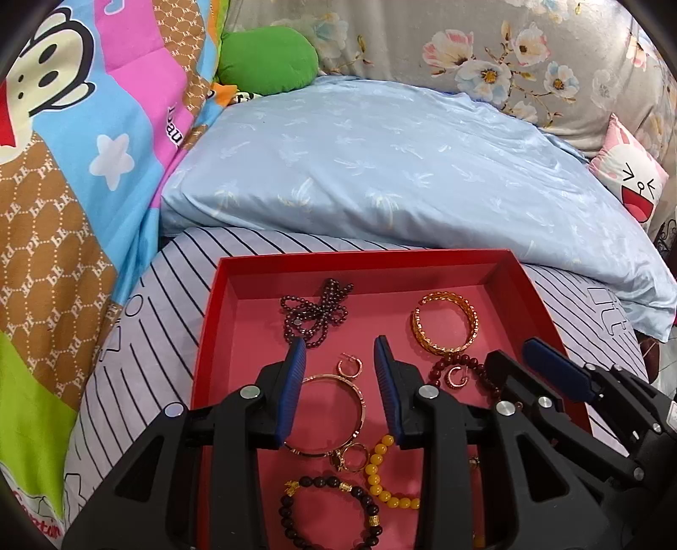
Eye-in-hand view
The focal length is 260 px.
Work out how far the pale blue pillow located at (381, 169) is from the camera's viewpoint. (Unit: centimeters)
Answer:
29.3 centimeters.
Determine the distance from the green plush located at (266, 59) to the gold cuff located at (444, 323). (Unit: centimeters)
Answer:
80.3 centimeters.
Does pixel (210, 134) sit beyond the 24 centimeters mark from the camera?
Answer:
Yes.
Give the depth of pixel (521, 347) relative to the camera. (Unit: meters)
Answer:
0.173 meters.
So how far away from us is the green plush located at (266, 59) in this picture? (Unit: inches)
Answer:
21.2 inches.
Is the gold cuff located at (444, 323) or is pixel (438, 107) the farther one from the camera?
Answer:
Pixel (438, 107).
